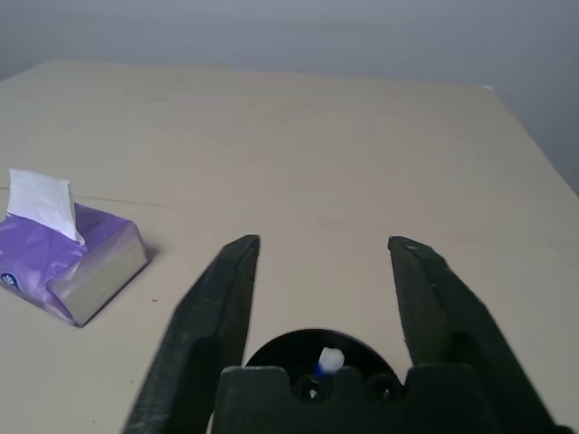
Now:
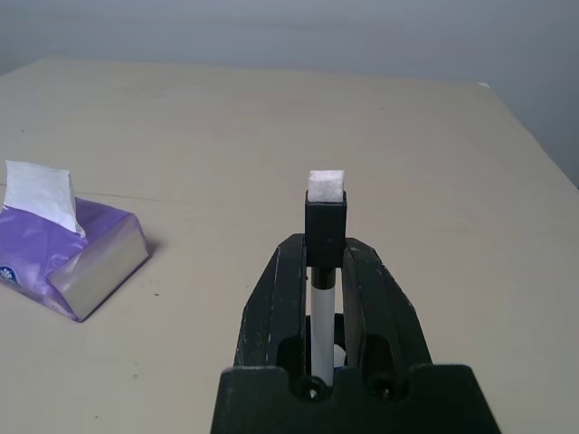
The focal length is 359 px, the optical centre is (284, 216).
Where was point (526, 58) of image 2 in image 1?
[529, 60]
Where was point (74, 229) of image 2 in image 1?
[74, 237]
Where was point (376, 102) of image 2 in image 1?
[377, 106]
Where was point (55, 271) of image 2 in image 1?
[55, 279]
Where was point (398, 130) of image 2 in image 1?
[397, 135]
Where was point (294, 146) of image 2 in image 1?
[293, 152]
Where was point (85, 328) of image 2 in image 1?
[84, 334]
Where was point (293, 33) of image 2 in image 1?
[295, 35]
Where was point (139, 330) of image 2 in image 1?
[137, 336]
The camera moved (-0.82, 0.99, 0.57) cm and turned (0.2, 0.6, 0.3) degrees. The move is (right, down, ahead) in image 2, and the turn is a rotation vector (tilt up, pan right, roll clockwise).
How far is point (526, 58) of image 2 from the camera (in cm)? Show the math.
Match in image 1: (529, 60)
Lens distortion: small
Without the rotation = (529, 60) rotated by (-0.2, -0.6, -0.3) degrees = (522, 61)
Shift in x = 522 - 526 = -4 px, too small to triangulate
Estimated depth ~ 115.0 cm
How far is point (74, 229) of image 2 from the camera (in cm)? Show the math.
Match in image 1: (74, 237)
Lens distortion: small
Without the rotation = (74, 237) rotated by (-0.2, -0.6, -0.3) degrees = (69, 240)
Shift in y = 240 - 229 = 11 px
Pixels from centre = 240 - 216 = 24 px
Depth = (focal length * move down - pixels from centre * move ahead) / shift = (359 * 0.99 - 24 * 0.57) / 11 = (355.41 - 13.68) / 11 = 341.73 / 11 = 31.1 cm
